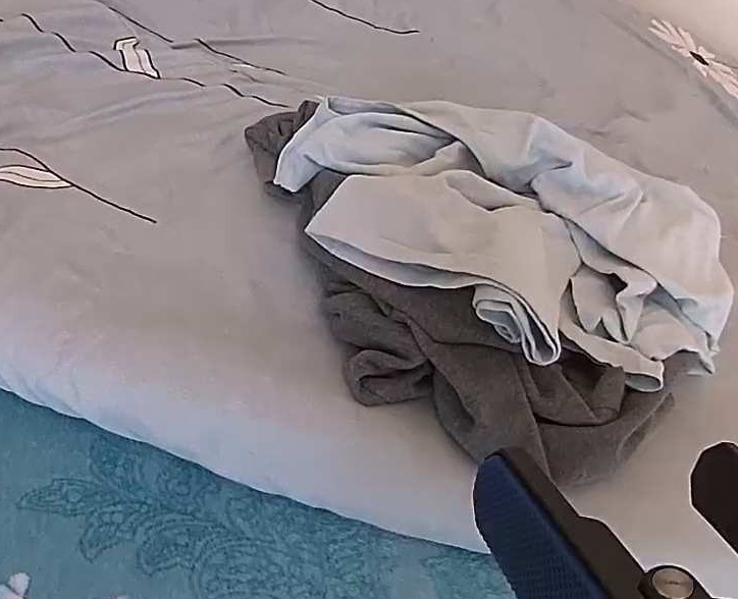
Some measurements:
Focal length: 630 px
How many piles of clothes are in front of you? One pile
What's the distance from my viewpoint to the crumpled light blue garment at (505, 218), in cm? 36.1 cm
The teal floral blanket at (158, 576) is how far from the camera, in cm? 28.2 cm
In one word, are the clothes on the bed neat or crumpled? Crumpled
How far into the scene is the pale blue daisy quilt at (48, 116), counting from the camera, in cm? 41.0 cm
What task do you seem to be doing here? Picking up or sorting clothes
